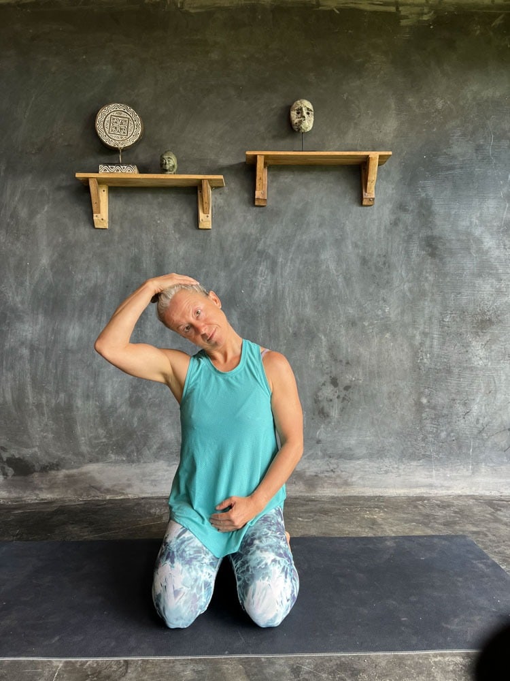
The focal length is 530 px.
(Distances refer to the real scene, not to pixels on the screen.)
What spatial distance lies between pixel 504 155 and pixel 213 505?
9.09 ft

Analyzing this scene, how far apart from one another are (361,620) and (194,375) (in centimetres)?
101

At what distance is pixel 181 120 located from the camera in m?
3.25

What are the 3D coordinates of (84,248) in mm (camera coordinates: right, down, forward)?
(-1050, -564, 3287)

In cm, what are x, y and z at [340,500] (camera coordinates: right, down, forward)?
(52, 97, 326)

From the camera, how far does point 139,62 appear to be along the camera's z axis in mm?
3240

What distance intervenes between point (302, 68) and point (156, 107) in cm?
92

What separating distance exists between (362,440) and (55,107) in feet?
9.14

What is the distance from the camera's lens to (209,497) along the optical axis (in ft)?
6.27

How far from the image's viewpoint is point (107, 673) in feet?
5.17

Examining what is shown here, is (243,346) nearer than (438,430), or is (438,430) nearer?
(243,346)

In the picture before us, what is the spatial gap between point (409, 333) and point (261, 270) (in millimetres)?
1002

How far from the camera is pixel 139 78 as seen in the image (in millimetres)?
3244

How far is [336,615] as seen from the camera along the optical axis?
5.98 feet

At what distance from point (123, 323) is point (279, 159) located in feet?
5.81

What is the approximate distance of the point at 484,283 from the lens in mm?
3311

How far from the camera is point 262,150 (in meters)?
3.28

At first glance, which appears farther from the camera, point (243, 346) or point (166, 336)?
point (166, 336)

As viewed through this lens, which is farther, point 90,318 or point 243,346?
point 90,318

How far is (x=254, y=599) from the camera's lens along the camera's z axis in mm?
1718

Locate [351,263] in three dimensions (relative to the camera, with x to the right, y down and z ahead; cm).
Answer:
(60, -48, 330)
